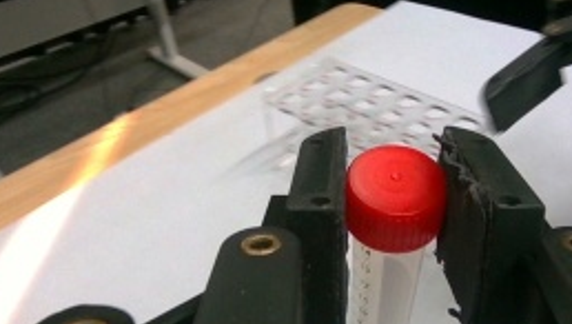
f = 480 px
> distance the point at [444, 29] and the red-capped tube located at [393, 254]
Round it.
55 cm.
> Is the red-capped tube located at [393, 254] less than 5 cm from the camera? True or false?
False.
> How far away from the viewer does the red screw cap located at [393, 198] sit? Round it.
9 cm.
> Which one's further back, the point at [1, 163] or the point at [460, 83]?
The point at [1, 163].
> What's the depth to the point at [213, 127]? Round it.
47 cm.
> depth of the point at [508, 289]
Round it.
7 cm.
